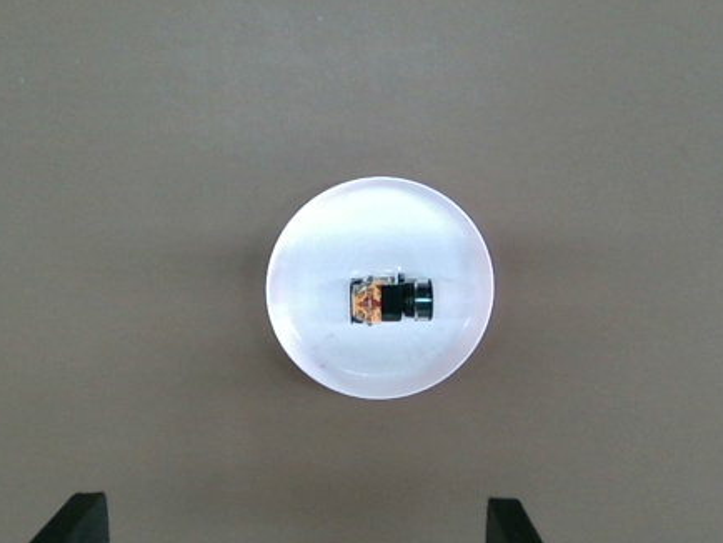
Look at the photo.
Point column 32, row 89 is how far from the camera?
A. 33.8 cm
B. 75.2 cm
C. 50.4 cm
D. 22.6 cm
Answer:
C
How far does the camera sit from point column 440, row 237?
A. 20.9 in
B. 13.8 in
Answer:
A
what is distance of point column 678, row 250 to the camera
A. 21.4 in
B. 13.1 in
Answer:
A
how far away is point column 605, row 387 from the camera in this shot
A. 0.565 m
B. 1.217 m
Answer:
A
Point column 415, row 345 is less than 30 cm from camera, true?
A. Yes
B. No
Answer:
B
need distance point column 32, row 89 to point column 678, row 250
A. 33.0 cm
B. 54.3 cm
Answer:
B
